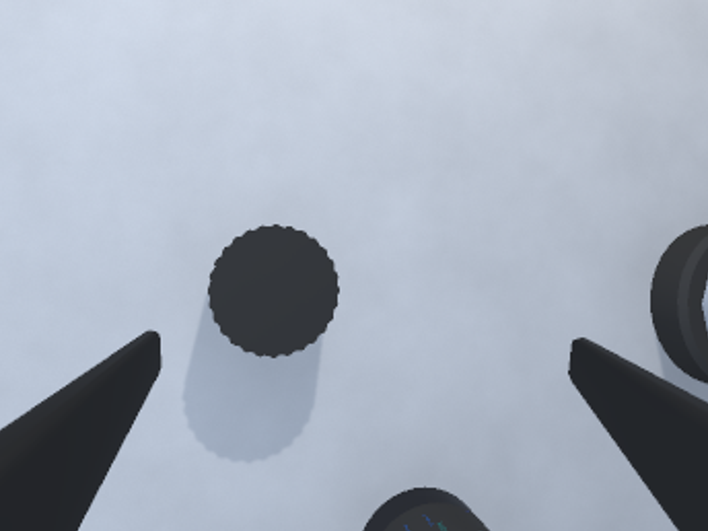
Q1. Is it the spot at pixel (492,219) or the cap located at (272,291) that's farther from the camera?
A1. spot at pixel (492,219)

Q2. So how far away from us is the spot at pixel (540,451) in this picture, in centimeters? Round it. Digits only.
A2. 27

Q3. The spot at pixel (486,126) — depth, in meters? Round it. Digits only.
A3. 0.26

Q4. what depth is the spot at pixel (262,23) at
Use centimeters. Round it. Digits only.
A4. 23

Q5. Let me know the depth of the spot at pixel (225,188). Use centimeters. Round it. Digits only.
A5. 23

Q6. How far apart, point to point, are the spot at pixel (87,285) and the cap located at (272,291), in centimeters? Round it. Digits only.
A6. 8

